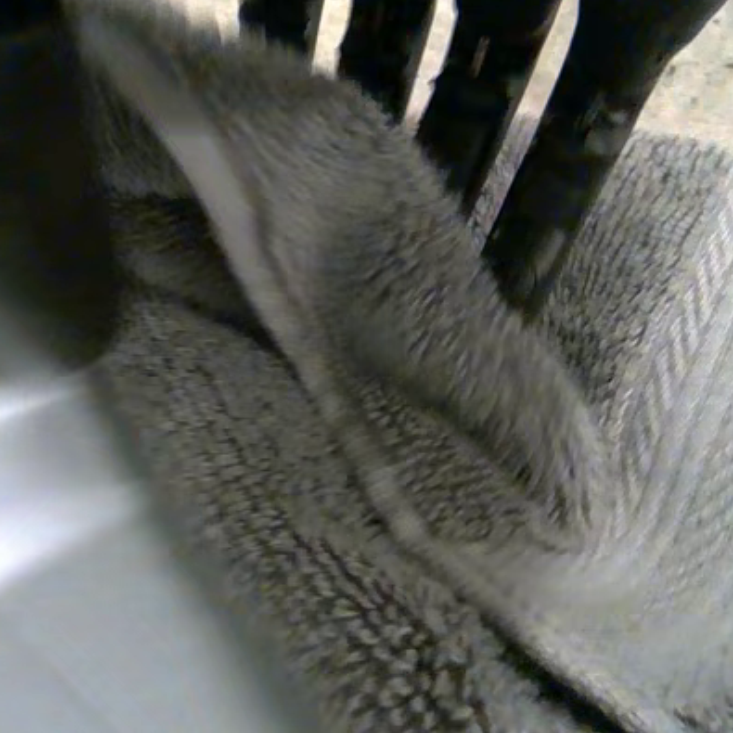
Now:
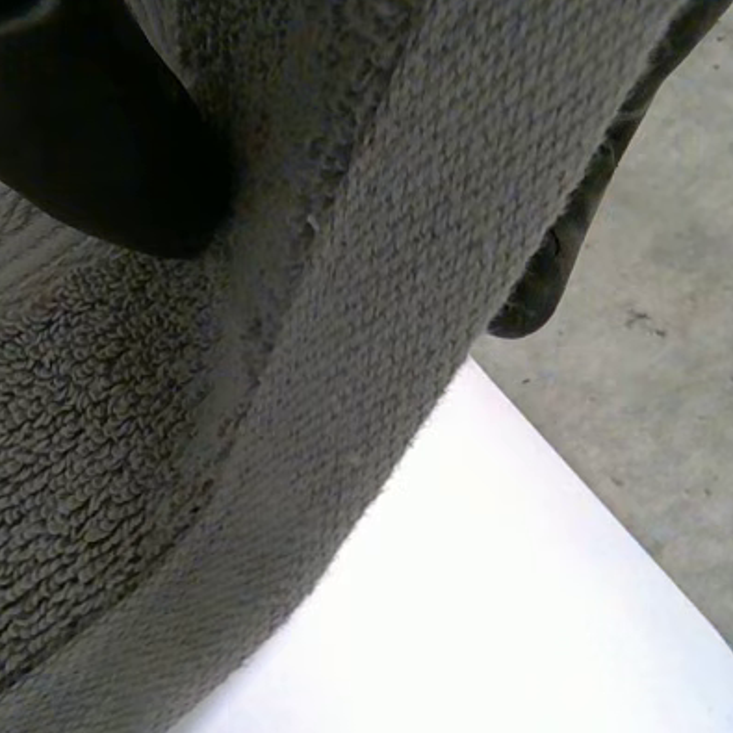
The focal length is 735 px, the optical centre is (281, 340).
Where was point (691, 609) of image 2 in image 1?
out of view
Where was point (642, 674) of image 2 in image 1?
out of view
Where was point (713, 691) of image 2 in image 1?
out of view
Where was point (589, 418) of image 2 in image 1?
out of view
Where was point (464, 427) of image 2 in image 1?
out of view
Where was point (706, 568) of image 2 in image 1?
out of view
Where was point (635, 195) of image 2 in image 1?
out of view
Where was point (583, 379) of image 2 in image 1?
out of view
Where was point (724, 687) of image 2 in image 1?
out of view
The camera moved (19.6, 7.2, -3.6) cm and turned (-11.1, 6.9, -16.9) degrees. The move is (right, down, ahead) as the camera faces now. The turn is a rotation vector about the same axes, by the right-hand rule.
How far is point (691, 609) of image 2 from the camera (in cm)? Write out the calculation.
In image 1: out of view, so can't triangulate
Depth by eye ~ 49.7 cm
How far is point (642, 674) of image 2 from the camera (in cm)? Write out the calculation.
In image 1: out of view, so can't triangulate
Depth by eye ~ 39.3 cm
